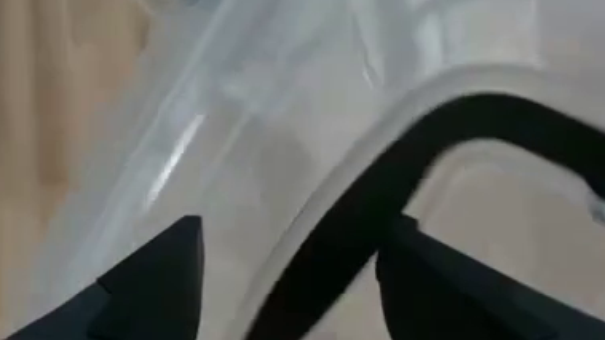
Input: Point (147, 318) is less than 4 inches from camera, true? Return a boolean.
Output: true
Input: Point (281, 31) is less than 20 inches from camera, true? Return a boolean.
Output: true
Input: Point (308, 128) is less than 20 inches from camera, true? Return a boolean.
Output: true
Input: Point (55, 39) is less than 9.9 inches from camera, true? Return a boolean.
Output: false
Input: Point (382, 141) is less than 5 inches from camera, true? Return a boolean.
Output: false
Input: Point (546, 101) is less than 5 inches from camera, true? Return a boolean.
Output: false
